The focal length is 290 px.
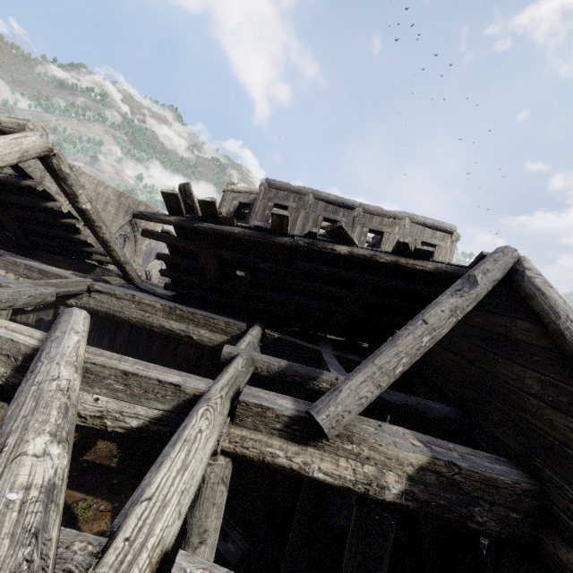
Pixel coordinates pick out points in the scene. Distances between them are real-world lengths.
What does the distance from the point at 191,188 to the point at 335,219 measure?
26.3ft

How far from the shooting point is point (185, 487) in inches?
83.3

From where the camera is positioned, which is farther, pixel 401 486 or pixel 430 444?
pixel 430 444

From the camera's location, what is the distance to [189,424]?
278cm

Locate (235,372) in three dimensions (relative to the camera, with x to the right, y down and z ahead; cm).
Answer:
(-81, 134, 449)

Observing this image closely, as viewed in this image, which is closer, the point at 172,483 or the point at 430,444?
the point at 172,483

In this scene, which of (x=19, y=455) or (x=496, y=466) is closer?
(x=19, y=455)

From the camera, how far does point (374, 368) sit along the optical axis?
152 inches

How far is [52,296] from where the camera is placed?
20.6ft

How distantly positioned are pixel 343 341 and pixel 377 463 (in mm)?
6081

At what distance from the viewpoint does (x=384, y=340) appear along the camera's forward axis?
8.93 metres

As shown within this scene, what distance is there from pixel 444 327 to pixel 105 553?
14.6 ft

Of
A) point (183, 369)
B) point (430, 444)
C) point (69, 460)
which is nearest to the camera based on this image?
point (69, 460)

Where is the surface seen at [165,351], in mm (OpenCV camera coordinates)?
(-4473, 2393, 10562)

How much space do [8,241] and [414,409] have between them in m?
13.2

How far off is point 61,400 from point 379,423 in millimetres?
3764

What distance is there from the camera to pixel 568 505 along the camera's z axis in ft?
11.0

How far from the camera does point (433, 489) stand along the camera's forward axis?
3.66 meters

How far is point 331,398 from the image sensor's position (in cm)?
365

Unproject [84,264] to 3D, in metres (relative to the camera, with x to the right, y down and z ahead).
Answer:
(-7.28, -0.79, 10.33)

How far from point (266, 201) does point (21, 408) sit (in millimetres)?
12089

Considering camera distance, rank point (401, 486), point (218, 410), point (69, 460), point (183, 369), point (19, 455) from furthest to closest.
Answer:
point (183, 369)
point (401, 486)
point (218, 410)
point (69, 460)
point (19, 455)

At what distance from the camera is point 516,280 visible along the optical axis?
4883 mm
